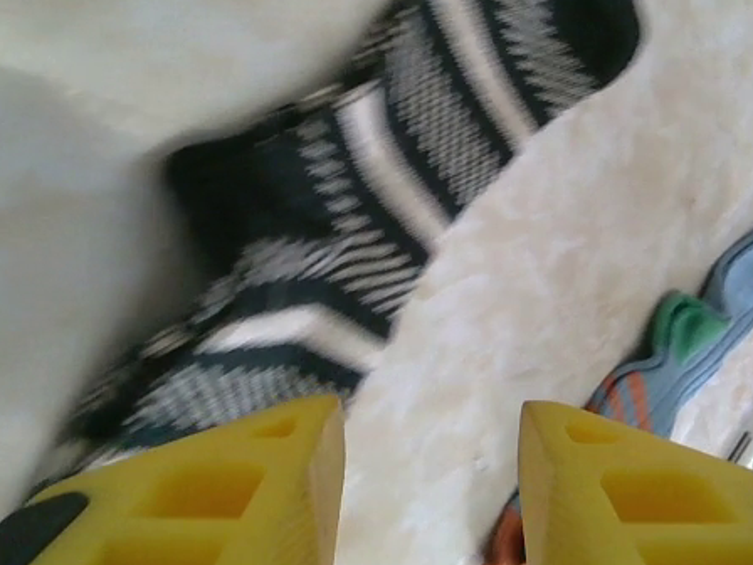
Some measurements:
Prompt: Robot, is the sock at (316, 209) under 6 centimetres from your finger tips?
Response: no

